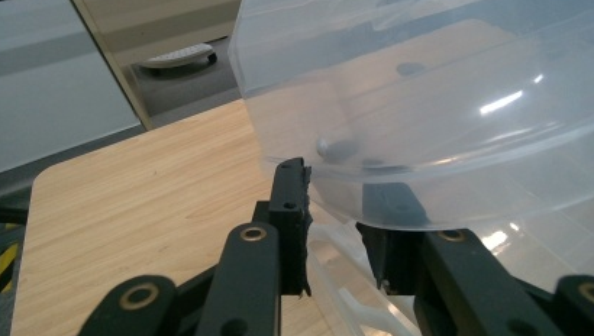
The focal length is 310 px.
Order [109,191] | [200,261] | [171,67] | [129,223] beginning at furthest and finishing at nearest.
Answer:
[171,67] > [109,191] > [129,223] > [200,261]

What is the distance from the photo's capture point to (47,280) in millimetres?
296

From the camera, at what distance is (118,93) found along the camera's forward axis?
4.181ft

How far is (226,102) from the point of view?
5.145ft

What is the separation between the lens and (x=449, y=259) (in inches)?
2.46

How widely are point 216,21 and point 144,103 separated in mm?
625

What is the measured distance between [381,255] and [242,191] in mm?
283

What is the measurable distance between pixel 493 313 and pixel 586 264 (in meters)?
0.303

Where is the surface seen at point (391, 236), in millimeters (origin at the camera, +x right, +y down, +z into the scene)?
(24, 17, 79)

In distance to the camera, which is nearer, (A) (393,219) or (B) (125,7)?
(A) (393,219)

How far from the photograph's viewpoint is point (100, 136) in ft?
4.419

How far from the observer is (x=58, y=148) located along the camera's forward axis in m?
1.292

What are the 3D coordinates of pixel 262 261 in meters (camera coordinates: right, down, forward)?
(-0.007, 0.019, 0.062)

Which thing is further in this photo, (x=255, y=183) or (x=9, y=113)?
(x=9, y=113)

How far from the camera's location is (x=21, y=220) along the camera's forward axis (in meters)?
1.075

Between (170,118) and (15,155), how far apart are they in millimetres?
603

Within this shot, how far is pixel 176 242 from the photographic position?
0.314 metres

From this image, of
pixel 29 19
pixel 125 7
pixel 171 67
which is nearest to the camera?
pixel 29 19

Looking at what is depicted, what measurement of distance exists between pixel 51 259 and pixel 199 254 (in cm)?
15.0

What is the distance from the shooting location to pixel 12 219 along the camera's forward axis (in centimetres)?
106.0

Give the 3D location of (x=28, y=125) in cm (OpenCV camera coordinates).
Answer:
(-102.1, -16.3, 118.7)

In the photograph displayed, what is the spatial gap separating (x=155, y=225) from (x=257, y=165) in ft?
0.421

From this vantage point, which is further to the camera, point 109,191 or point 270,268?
point 109,191
